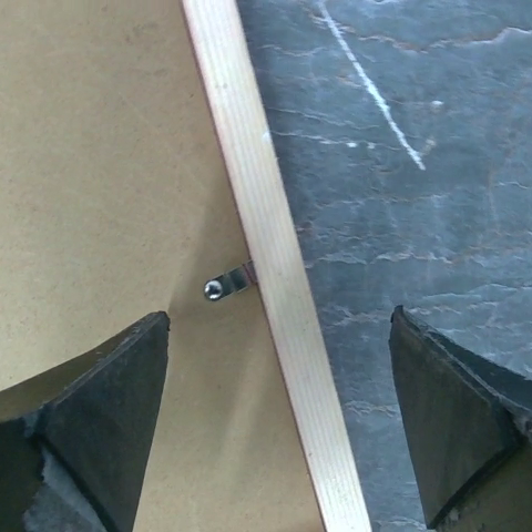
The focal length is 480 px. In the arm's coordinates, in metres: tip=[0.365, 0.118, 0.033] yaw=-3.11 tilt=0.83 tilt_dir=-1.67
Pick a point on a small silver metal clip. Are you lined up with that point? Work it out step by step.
Small silver metal clip: at (238, 279)
Going straight down, the gripper lands at: (277, 320)
Error right in the picture ~ -0.011 m
Error up in the picture ~ 0.011 m
Picture right, in the arm's axes = (cos(yaw), sin(yaw)) = (cos(-3.11), sin(-3.11)) = (-1.000, -0.032)
Picture up, in the arm's axes = (-sin(yaw), cos(yaw)) = (0.032, -1.000)
Move = error right * picture right + error up * picture up = -0.011 * (-1.000, -0.032) + 0.011 * (0.032, -1.000) = (0.011, -0.011) m
Goal = tip + move = (0.365, 0.118) + (0.011, -0.011) = (0.376, 0.107) m
Length of the move = sqrt(0.011**2 + (-0.011)**2) = 0.016 m
Lined up (within 0.02 m)? 0.016 < 0.02, so yes
